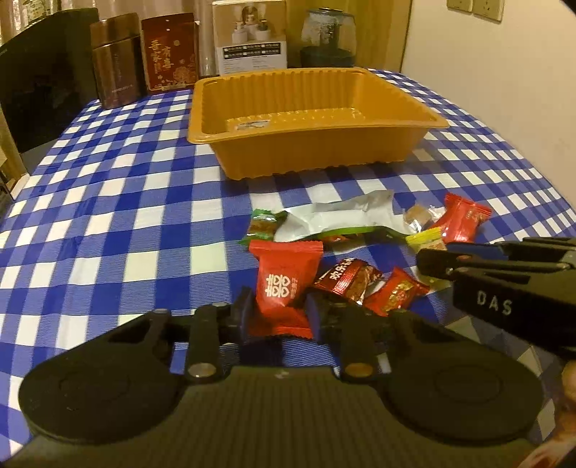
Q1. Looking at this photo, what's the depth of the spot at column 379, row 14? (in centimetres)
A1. 51.7 centimetres

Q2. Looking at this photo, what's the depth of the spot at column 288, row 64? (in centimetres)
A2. 58.0 centimetres

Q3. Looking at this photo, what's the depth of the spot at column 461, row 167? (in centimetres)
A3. 30.4 centimetres

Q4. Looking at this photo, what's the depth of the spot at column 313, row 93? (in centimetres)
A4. 38.0 centimetres

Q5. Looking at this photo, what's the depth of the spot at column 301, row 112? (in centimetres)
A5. 38.6 centimetres

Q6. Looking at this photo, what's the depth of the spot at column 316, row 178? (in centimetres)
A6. 27.1 centimetres

